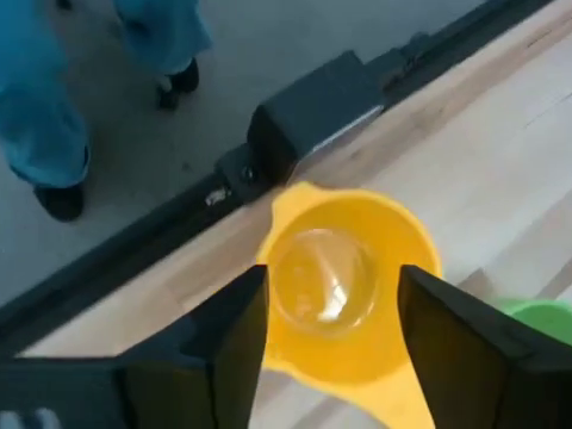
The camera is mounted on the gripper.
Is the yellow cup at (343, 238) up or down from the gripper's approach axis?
Down.
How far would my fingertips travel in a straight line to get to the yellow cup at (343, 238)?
3.2 in.
